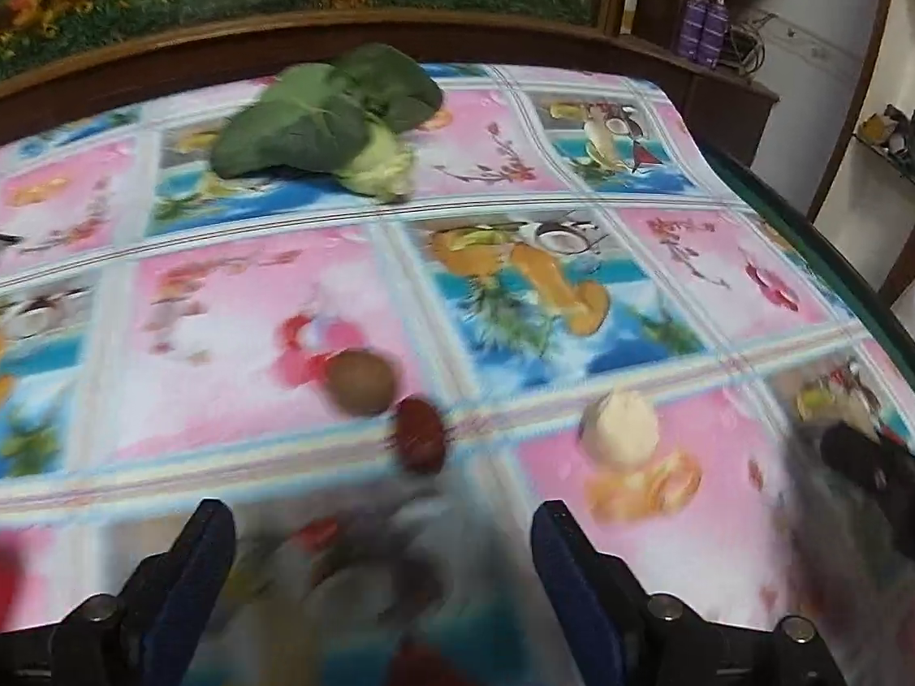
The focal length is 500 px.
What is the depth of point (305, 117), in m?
0.248
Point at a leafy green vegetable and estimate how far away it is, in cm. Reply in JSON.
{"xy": [386, 79], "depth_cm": 25.1}
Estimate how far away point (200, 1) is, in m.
0.784
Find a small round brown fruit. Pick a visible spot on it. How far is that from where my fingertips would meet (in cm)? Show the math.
Where the fingertips would meet: at (382, 504), depth ≈ 13.1 cm
Small round brown fruit: at (359, 379), depth ≈ 16.0 cm
Ahead = object depth − fingertip depth = 16.0 − 13.1 = 2.9 cm
Right of the fingertips ≈ -0.7 cm
Down from the fingertips ≈ -3.3 cm
Straight-line distance = √(ahead² + right² + down²) = √(2.9² + (-0.7)² + (-3.3)²) = 4.4 cm
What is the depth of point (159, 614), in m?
0.071
